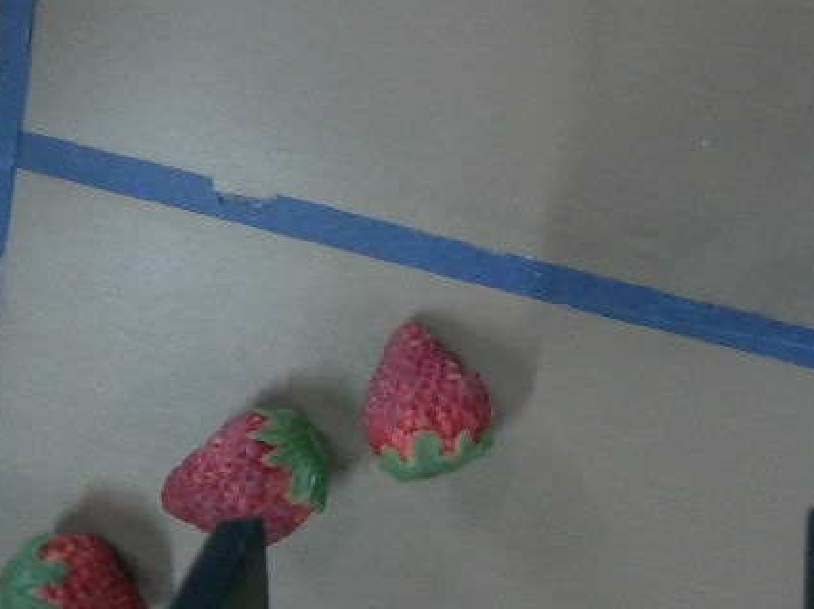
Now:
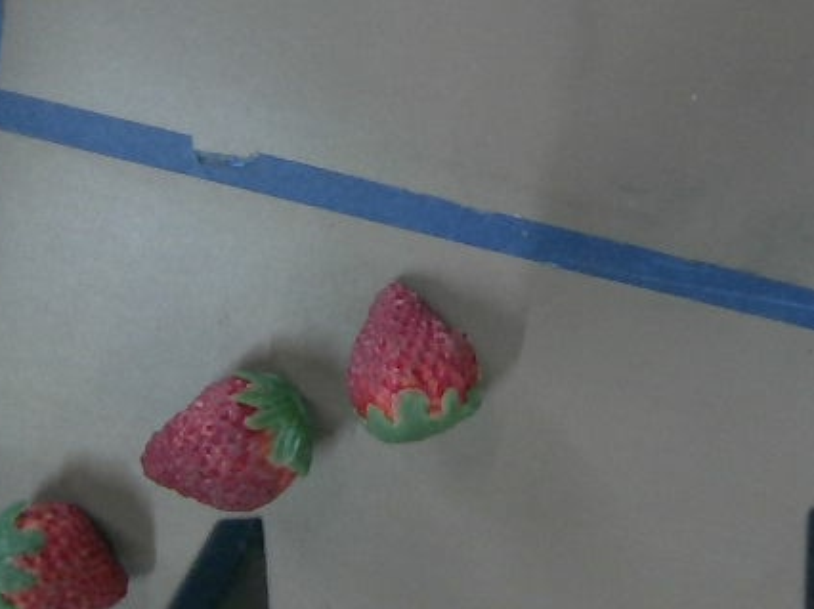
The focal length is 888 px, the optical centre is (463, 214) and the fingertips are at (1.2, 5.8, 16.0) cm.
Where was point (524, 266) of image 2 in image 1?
[536, 307]
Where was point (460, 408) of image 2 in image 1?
[472, 448]
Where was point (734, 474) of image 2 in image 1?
[743, 512]
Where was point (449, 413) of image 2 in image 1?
[462, 453]
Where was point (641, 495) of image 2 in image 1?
[650, 532]
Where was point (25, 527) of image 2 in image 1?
[48, 559]
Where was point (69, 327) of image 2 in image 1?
[92, 362]
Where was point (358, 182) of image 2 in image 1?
[374, 223]
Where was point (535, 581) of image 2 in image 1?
out of view
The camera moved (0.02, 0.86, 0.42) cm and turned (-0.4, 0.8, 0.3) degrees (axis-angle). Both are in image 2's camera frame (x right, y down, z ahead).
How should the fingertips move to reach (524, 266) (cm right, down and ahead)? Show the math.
Match in image 1: (536, 307)
Lens distortion: small
With the camera's turn undone = (536, 307) rotated by (0.4, -0.8, -0.3) degrees = (524, 300)
Parallax in y = 300 - 266 = 34 px
Pixels from centre = 300 - 214 = 86 px
Depth = (focal length * move down - pixels from centre * move ahead) / parallax = (888 * 0.86 - 86 * 0.42) / 34 = (763.68 - 36.12) / 34 = 727.56 / 34 = 21.4 cm
Right of the camera = (x - centre x) * depth / focal length = (524 - 463) * 21.4 / 888 = 1.5 cm
Down from the camera = (y - centre y) * depth / focal length = (266 - 214) * 21.4 / 888 = 1.3 cm
Offset = (right, down, depth) - fingertips = (1.5, 1.3, 21.4) - (1.2, 5.8, 16.0) = (0.3, -4.5, 5.4) cm
Between the fingers? no
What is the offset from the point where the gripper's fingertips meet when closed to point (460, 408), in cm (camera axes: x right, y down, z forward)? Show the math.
Match in image 1: (472, 448)
Lens distortion: small
With the camera's turn undone = (472, 448) rotated by (0.4, -0.8, -0.3) degrees = (461, 441)
Parallax in y = 441 - 408 = 33 px
Pixels from centre = 441 - 214 = 227 px
Depth = (focal length * move down - pixels from centre * move ahead) / parallax = (888 * 0.86 - 227 * 0.42) / 33 = (763.68 - 95.34) / 33 = 668.34 / 33 = 20.3 cm
Right of the camera = (x - centre x) * depth / focal length = (460 - 463) * 20.3 / 888 = -0.1 cm
Down from the camera = (y - centre y) * depth / focal length = (408 - 214) * 20.3 / 888 = 4.4 cm
Offset = (right, down, depth) - fingertips = (-0.1, 4.4, 20.3) - (1.2, 5.8, 16.0) = (-1.3, -1.4, 4.3) cm
Between the fingers? no
